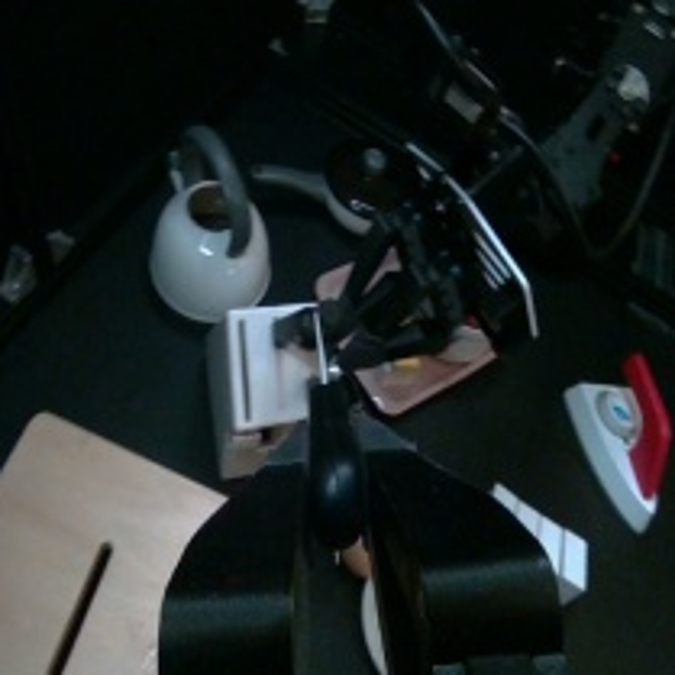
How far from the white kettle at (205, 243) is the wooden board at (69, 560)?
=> About 26.4 cm, straight-line.
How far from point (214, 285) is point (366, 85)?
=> About 39.2 cm, straight-line.
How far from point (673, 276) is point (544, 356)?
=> About 25.1 cm, straight-line.
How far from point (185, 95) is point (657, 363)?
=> About 61.5 cm, straight-line.
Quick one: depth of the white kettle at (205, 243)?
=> Its depth is about 47.8 cm.
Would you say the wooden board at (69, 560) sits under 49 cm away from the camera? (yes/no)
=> yes
